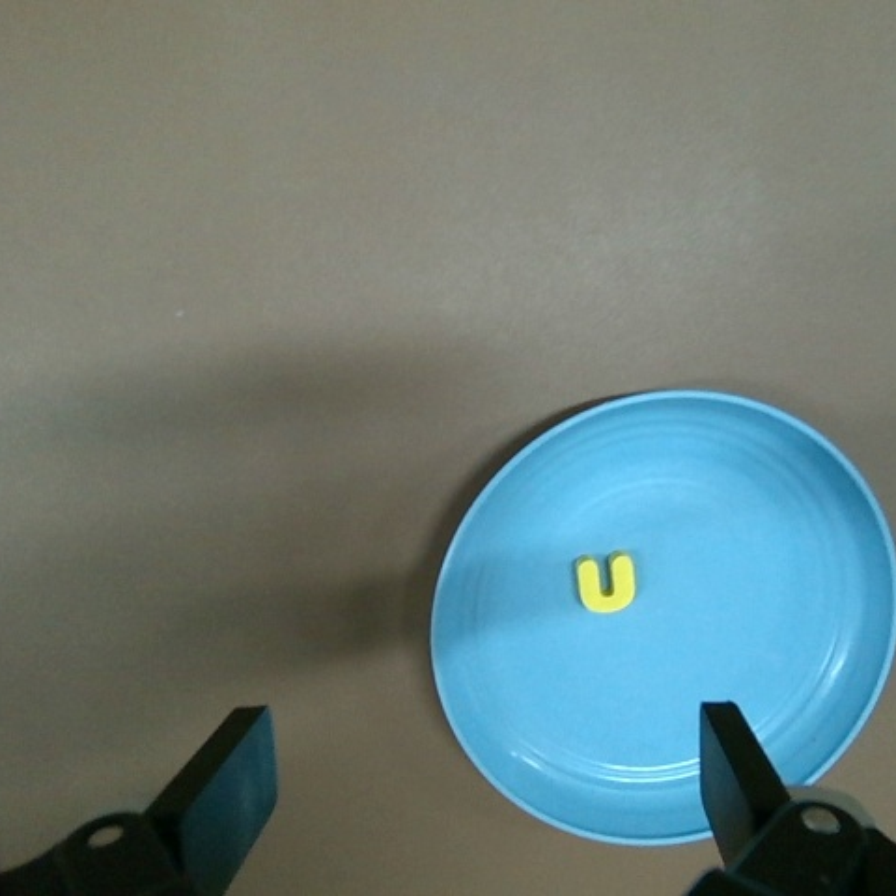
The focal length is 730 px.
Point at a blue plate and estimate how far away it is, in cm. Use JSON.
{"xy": [753, 536], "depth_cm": 31.3}
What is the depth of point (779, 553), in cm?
31.5
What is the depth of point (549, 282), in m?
0.291
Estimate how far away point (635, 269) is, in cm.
29.4
